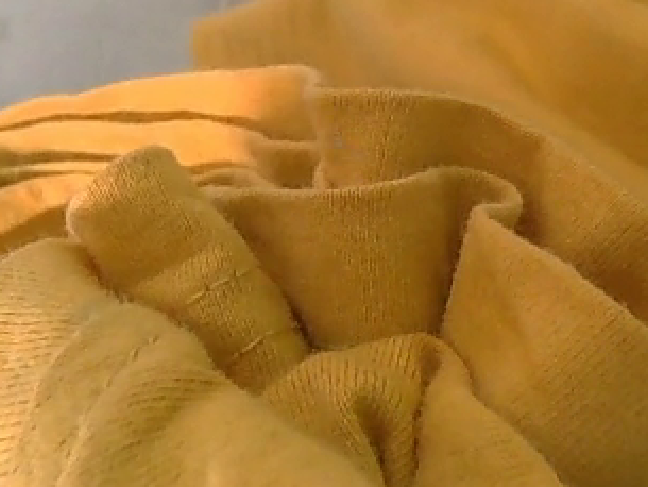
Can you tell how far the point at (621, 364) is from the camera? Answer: The point at (621, 364) sits about 7.5 cm away.
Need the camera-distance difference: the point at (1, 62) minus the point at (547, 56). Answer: The gap is 31.8 cm.
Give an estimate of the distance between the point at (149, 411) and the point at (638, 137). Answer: About 10.3 cm, straight-line.
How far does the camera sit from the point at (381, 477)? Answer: It's roughly 8.3 cm from the lens.
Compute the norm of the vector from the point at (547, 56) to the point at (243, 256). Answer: The distance is about 8.9 cm.
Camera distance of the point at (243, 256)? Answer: Looks like 9.4 cm.
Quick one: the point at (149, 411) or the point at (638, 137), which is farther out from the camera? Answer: It would be the point at (638, 137).
